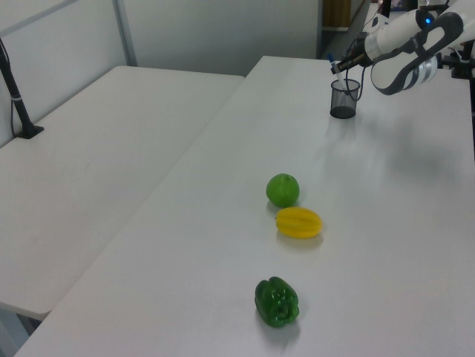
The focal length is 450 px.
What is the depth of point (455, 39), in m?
0.970
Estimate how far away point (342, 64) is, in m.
1.307
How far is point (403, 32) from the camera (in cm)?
111.3
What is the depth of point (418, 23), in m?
1.082
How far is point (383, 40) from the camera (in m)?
1.175
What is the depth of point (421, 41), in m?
1.009
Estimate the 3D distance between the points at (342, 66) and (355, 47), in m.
0.061
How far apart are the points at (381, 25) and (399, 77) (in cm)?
22.0
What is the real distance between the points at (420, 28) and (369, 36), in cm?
16.5
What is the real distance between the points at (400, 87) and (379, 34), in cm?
17.8
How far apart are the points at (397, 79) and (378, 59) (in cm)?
7.7
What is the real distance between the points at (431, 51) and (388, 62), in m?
0.107
